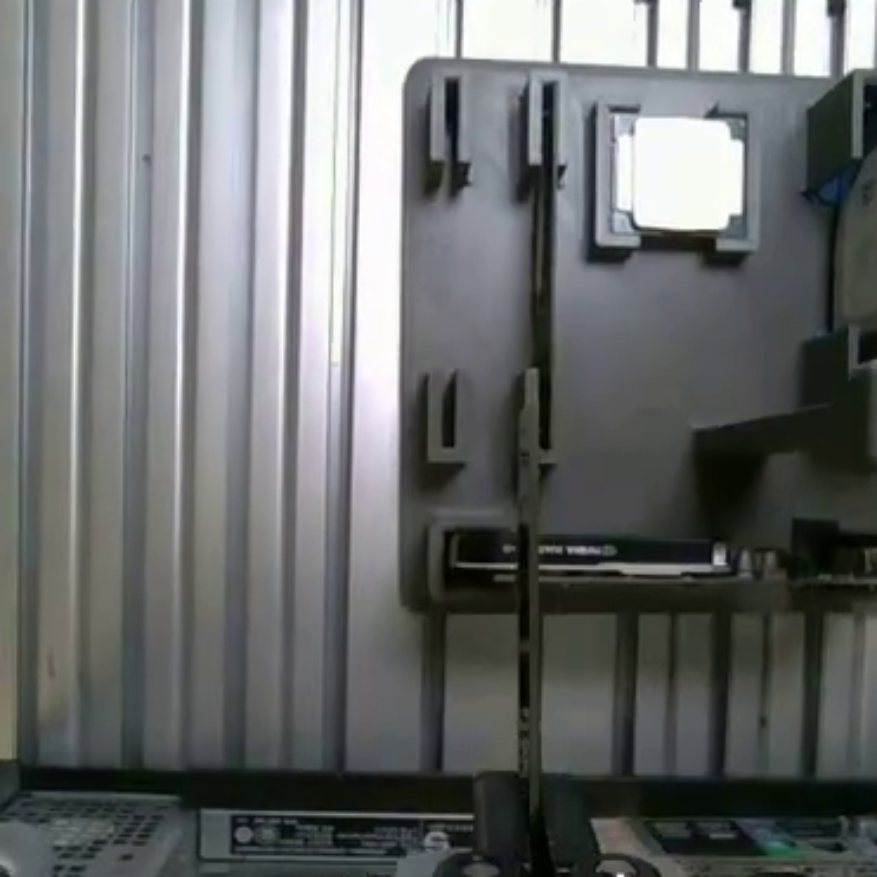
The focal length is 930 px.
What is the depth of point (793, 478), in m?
0.38
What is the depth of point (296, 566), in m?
0.37
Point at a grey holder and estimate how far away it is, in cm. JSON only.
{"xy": [20, 849], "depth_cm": 23.3}
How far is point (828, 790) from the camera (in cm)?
37.5
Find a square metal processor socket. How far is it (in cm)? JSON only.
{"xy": [681, 166], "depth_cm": 35.3}
